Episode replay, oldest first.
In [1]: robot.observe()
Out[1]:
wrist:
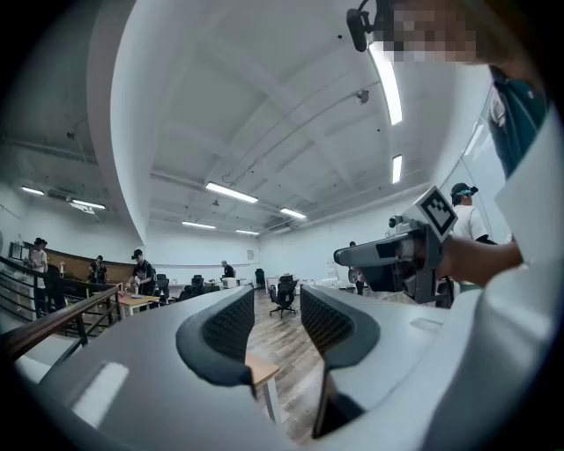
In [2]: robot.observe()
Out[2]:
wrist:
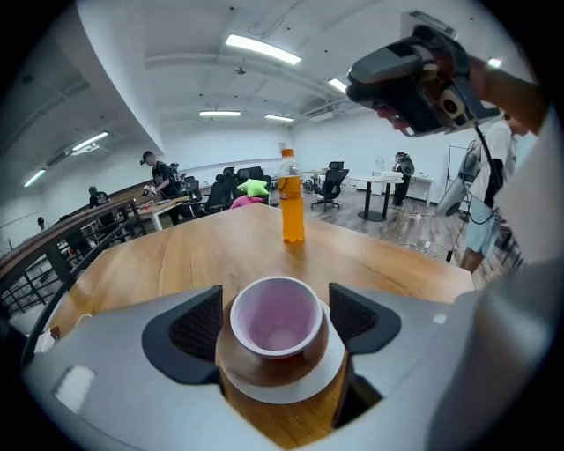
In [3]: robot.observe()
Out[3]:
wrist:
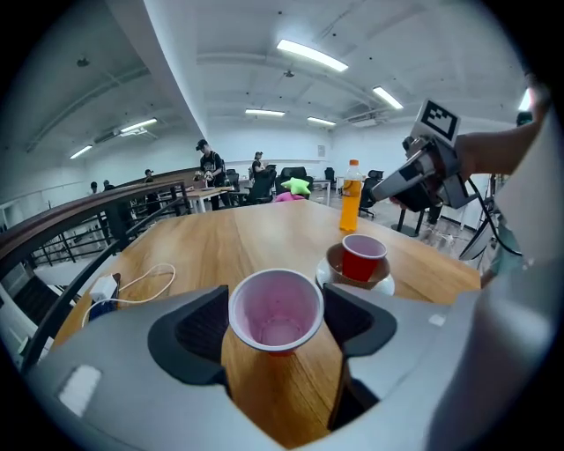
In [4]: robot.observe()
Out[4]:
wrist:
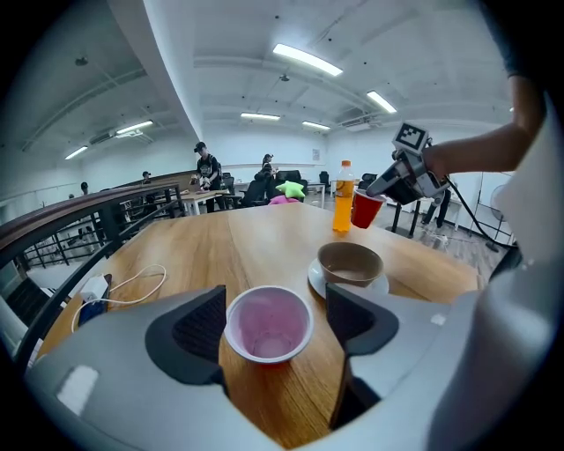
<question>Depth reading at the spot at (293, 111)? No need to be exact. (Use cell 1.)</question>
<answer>7 ft</answer>
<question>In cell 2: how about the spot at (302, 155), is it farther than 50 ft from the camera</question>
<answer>nope</answer>
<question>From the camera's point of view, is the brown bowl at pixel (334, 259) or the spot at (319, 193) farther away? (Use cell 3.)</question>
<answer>the spot at (319, 193)</answer>
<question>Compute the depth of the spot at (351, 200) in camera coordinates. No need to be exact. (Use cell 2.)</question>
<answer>12 ft</answer>
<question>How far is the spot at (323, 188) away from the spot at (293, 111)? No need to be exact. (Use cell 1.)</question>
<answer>10 ft</answer>
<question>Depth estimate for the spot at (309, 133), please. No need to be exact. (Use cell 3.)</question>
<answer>19 ft</answer>
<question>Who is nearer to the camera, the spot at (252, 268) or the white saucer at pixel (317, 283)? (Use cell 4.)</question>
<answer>the white saucer at pixel (317, 283)</answer>
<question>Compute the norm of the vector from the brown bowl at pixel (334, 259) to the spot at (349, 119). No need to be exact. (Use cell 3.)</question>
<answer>21 ft</answer>
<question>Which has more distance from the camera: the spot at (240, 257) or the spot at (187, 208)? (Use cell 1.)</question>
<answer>the spot at (240, 257)</answer>
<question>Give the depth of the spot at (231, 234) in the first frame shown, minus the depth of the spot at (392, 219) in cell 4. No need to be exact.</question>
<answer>13 ft</answer>
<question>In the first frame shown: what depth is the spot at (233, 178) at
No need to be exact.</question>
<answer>12 ft</answer>
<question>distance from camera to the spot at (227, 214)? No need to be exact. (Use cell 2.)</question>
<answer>2 ft</answer>
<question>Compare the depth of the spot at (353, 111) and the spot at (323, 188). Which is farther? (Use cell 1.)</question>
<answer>the spot at (323, 188)</answer>
